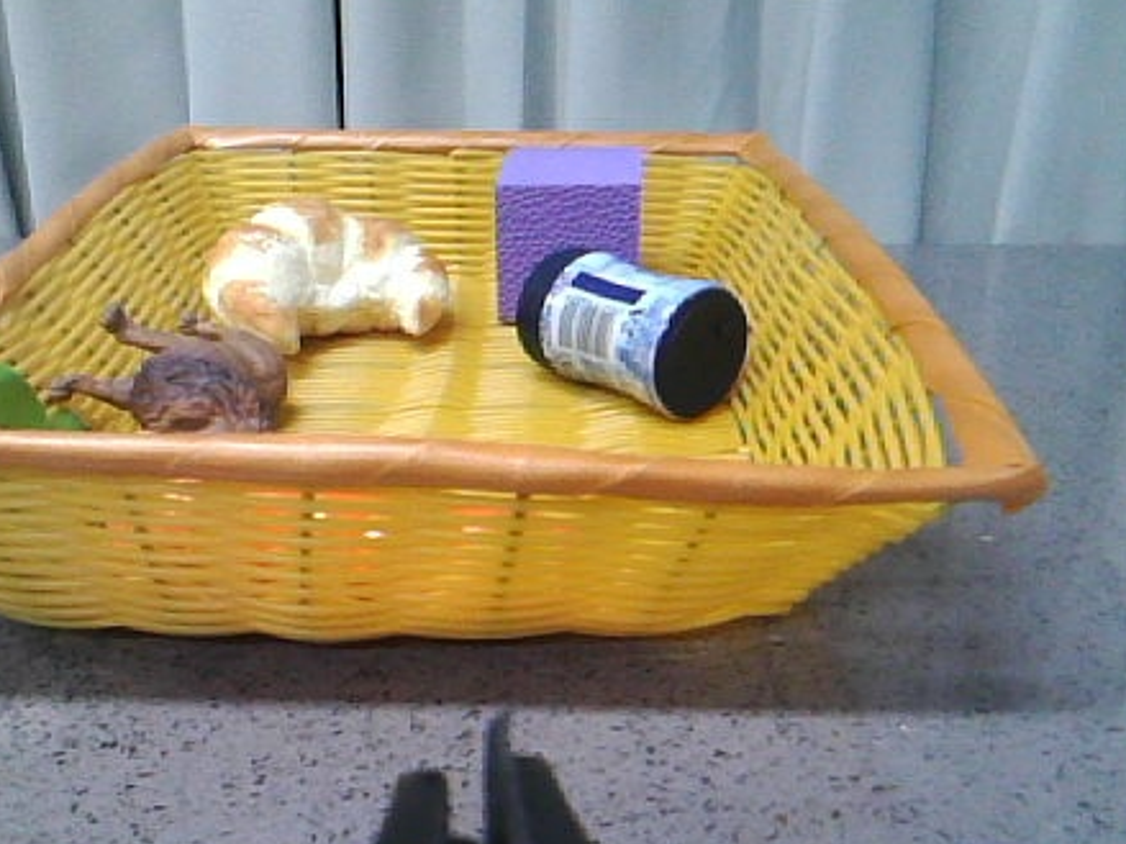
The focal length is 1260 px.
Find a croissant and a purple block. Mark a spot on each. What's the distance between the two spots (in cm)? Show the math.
Croissant: pixel (311, 270), depth ~ 50.4 cm
Purple block: pixel (560, 198), depth ~ 51.2 cm
Difference in the image plane ~ 10.4 cm
Depth difference = 51.2 - 50.4 = 0.8 cm
Distance = sqrt(difference in the image plane**2 + depth difference**2) = sqrt(10.4**2 + 0.8**2) = 10.4 cm
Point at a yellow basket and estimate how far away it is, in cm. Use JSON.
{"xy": [442, 488], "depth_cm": 25.7}
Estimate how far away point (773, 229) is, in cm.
50.5
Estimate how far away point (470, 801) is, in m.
0.103
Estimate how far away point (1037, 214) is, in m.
0.725
